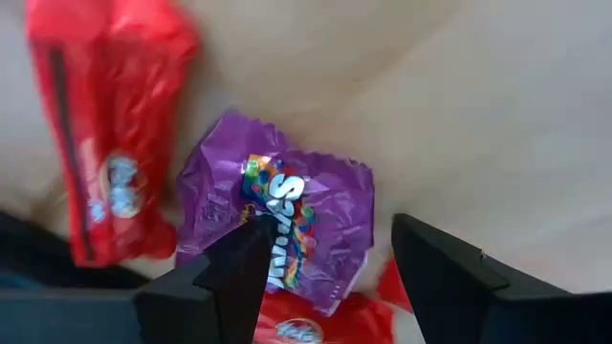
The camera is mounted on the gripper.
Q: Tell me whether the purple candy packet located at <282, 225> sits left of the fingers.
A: Yes.
